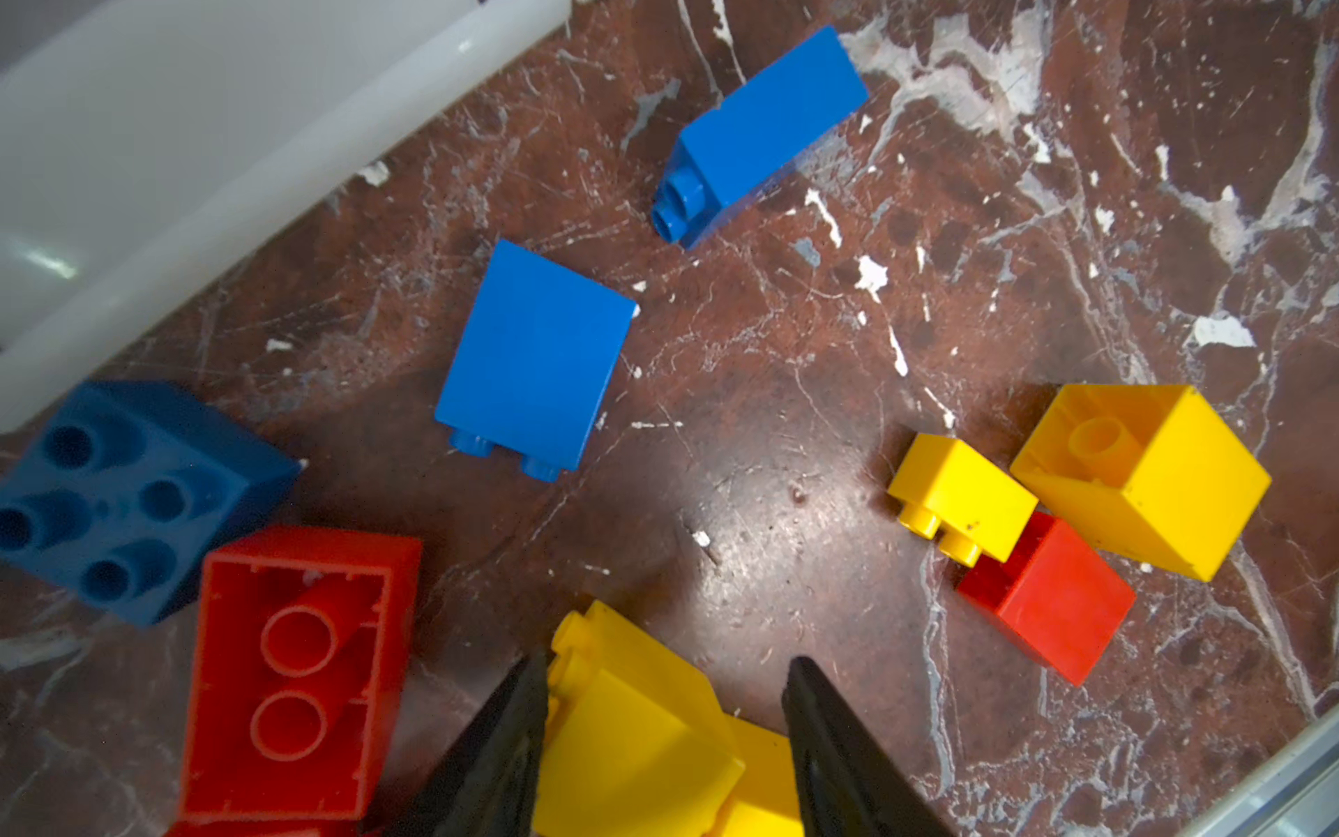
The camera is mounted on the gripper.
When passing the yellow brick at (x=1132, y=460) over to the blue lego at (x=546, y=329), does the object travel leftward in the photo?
yes
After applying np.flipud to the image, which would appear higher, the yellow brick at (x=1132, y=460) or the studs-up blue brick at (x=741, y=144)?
the yellow brick
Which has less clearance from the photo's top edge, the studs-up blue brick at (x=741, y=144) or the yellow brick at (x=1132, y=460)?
the studs-up blue brick
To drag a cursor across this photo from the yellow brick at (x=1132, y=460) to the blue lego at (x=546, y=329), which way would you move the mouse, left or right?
left
